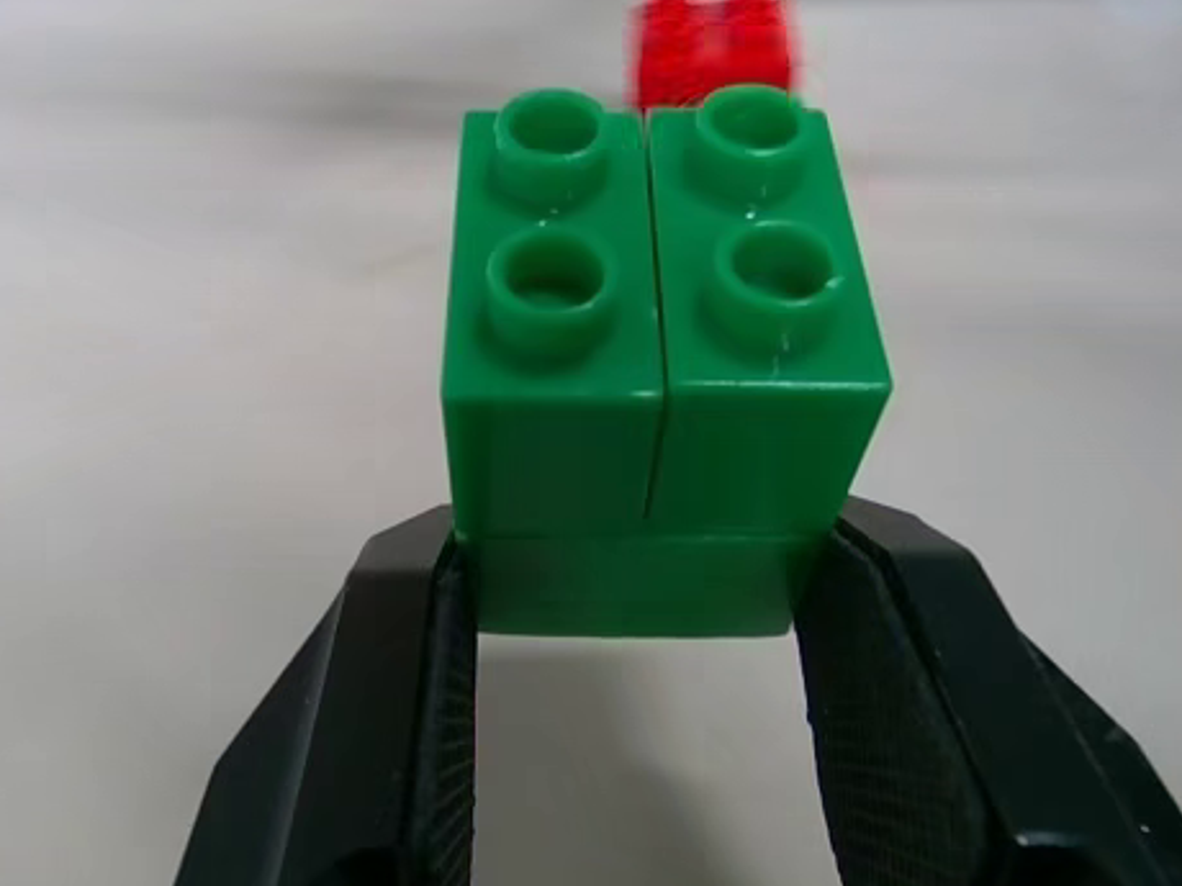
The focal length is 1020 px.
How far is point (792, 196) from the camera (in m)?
0.083
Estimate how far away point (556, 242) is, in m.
0.078
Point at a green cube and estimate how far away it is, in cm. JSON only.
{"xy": [553, 368], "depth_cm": 7.5}
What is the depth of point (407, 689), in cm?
6.7
